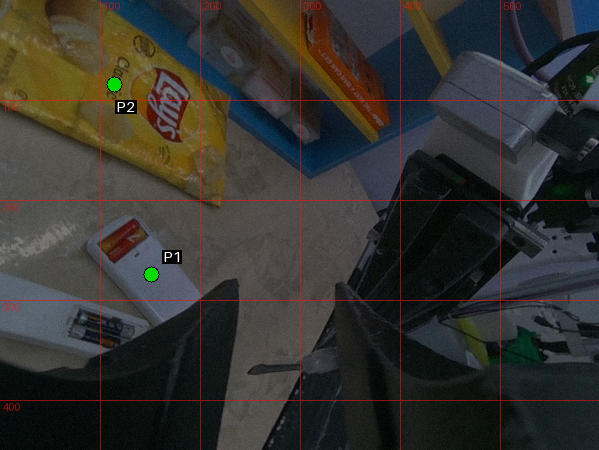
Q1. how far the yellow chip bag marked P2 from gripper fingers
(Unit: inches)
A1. roughly 12.9 inches

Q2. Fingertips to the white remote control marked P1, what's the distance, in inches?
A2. roughly 8.7 inches

